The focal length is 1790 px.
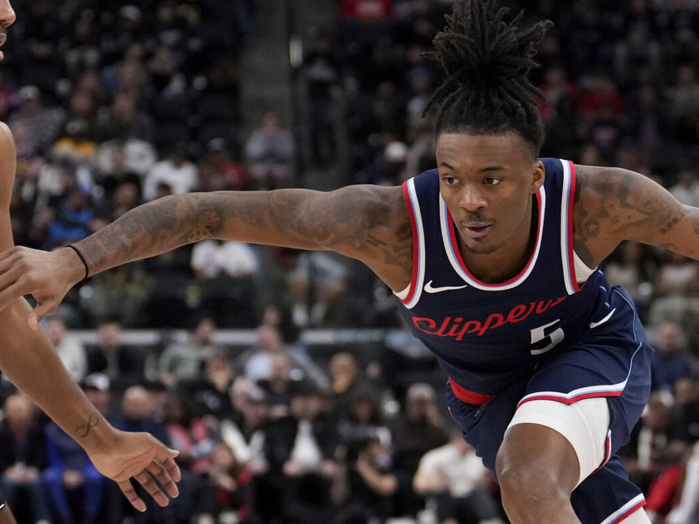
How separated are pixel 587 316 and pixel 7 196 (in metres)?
1.36

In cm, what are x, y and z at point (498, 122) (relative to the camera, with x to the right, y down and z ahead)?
(31, -29, 377)

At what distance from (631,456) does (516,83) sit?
11814 mm

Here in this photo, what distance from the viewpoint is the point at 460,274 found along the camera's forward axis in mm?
3895

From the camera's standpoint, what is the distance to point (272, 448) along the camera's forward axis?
14938 mm

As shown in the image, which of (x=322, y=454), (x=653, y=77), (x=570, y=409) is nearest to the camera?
(x=570, y=409)

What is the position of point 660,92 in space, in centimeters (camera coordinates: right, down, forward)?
(337, -184, 1952)

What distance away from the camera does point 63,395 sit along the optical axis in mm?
3961

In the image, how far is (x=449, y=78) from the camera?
3948 millimetres

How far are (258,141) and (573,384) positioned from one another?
49.6 ft

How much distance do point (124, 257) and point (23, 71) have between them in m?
17.0

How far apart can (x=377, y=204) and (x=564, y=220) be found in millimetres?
408

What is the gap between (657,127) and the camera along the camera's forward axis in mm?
19085

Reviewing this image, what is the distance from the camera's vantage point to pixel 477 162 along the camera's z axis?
3.75 m

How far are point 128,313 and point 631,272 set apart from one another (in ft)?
14.8

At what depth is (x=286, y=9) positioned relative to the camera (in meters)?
22.5

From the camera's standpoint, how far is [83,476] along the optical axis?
14.9 m

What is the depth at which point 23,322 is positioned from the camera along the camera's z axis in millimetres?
3914

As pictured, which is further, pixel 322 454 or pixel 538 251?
pixel 322 454

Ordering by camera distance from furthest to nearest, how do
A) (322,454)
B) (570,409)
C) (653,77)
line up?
(653,77), (322,454), (570,409)

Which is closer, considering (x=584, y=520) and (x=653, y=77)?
(x=584, y=520)

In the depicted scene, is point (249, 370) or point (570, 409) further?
point (249, 370)

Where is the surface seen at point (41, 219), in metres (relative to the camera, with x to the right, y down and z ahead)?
(-2.78, -0.38, 16.32)
